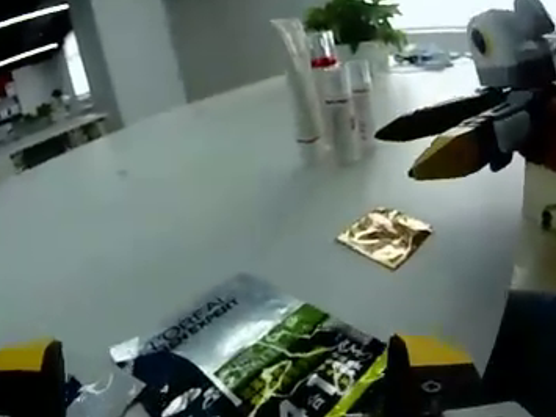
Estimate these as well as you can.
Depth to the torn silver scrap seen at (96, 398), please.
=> 6.0 inches
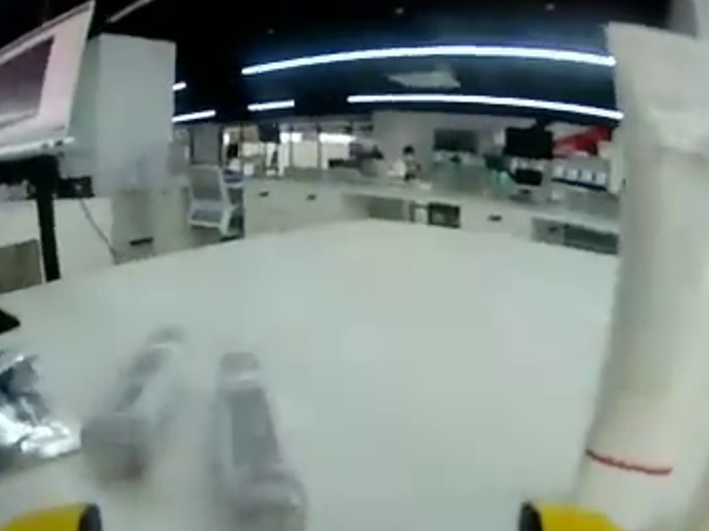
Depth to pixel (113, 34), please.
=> 146.9 inches
